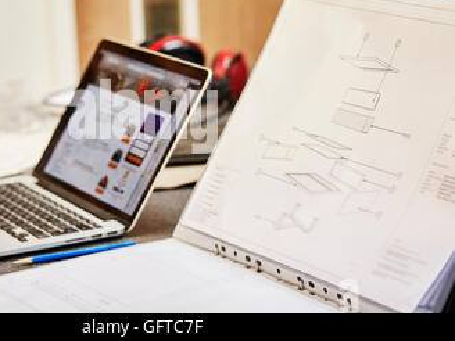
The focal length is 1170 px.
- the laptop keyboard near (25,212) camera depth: 1.37 m
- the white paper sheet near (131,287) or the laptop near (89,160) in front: the white paper sheet
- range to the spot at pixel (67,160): 1.45 m
